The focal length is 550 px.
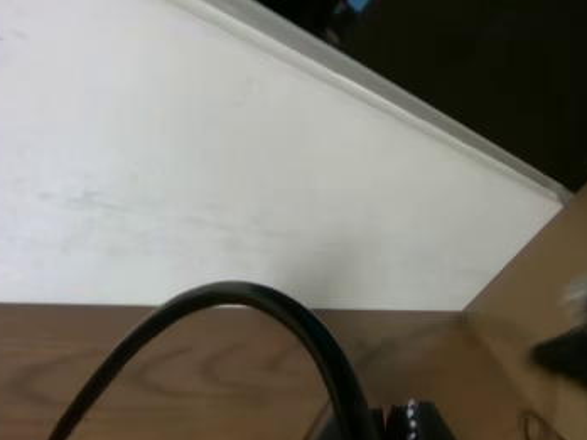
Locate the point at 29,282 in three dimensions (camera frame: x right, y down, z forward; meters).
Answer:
(-0.264, 0.064, 0.605)

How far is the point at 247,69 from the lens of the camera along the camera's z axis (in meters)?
0.538

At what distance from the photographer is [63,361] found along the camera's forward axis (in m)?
0.593

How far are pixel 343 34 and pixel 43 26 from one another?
15.16 inches

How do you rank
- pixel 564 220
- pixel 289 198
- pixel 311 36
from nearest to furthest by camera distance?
pixel 311 36, pixel 289 198, pixel 564 220

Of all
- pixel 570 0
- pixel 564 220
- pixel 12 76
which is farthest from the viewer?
pixel 564 220

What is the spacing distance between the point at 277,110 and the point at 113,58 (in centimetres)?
17.1

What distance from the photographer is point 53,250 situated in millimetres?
590

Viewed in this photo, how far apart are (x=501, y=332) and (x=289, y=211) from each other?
74.7cm

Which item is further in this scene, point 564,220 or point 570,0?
point 564,220

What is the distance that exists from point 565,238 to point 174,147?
0.910 metres

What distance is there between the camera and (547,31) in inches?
34.32

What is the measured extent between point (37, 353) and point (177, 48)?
1.085ft

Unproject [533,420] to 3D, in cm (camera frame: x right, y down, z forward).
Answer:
(50.9, 42.8, 108.5)

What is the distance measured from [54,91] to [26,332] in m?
0.259

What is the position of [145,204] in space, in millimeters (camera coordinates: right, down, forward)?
(-149, -15, 602)

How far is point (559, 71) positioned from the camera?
95.6 centimetres

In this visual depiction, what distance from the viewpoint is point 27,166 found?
1.680 feet

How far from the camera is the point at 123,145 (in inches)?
21.23

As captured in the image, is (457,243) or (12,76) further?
(457,243)

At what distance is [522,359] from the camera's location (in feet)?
3.840

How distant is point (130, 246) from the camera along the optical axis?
0.635m

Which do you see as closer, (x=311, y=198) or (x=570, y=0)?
(x=311, y=198)
